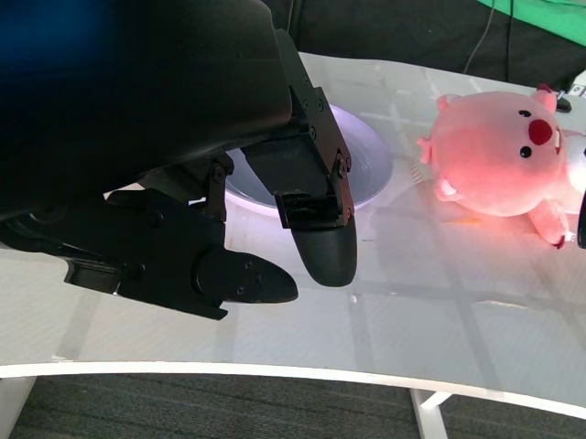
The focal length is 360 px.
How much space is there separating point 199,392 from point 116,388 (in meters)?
0.19

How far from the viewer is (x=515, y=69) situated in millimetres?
1094

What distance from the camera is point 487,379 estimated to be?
246mm

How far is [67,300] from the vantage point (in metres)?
0.23

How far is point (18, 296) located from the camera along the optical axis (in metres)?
0.23

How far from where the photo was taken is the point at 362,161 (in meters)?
0.38

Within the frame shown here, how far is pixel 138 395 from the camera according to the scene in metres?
0.85

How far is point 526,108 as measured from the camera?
312 mm

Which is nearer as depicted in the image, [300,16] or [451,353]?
[451,353]

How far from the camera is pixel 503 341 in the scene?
0.887 feet

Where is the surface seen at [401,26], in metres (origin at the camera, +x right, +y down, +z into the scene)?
(0.274, -0.514, 0.955)

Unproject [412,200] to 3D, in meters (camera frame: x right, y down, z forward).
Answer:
(0.117, -0.019, 0.372)

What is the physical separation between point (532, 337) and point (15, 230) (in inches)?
12.88

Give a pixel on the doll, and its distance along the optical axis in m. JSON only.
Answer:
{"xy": [503, 152], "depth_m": 0.310}

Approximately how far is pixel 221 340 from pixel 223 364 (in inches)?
0.60

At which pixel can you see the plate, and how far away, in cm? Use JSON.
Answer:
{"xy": [371, 165], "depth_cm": 36.9}

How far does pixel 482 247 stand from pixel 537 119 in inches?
4.76

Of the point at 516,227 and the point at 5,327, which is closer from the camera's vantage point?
the point at 5,327
